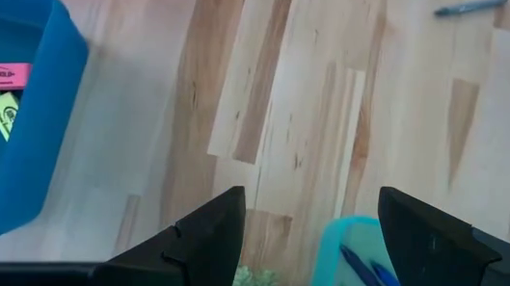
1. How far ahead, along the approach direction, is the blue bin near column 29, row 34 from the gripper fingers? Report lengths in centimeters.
approximately 18.8 cm
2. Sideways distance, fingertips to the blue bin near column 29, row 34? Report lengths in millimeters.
left: 236 mm
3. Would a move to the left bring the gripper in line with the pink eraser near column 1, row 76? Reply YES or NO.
YES
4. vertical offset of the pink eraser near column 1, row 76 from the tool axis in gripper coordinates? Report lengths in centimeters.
up: 2.5 cm
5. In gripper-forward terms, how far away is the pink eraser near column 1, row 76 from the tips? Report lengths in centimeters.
approximately 15.6 cm
